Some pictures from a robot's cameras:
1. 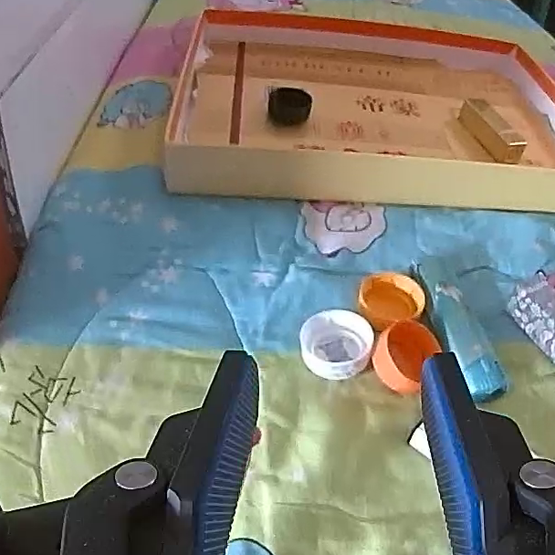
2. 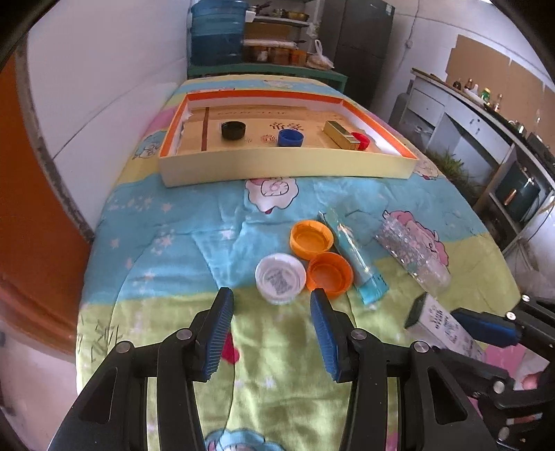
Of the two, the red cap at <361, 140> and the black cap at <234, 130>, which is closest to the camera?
black cap
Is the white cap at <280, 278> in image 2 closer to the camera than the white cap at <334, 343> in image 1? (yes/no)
Yes.
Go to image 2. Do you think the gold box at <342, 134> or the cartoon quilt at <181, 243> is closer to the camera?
cartoon quilt
